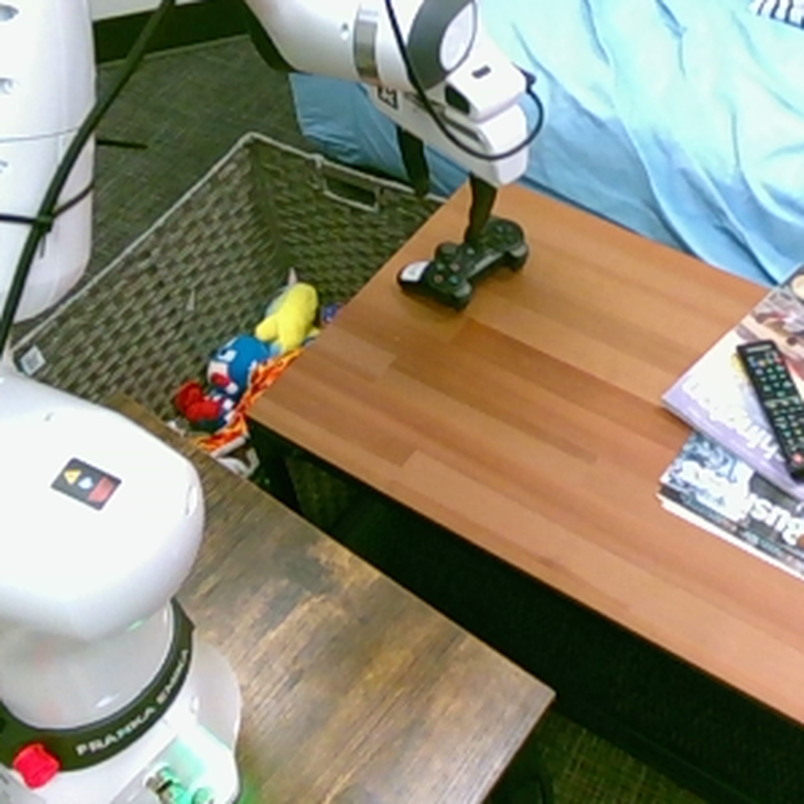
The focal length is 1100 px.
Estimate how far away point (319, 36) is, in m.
0.904
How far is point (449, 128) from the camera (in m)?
1.071
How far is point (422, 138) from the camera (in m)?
1.154
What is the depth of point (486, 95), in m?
1.000
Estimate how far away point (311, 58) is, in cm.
91.9
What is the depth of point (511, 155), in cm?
104.2
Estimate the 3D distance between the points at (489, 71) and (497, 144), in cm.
6.7
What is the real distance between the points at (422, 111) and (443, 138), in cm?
3.5
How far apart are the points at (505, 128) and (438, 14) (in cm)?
16.0
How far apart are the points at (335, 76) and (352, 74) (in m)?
0.020
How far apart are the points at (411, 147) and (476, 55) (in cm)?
17.1
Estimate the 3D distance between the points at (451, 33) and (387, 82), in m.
0.068
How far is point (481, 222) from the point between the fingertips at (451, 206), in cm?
5.0
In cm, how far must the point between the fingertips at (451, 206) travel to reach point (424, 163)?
5.4
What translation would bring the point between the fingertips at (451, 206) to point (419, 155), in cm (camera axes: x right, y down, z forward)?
-3.3, -5.3, -2.0
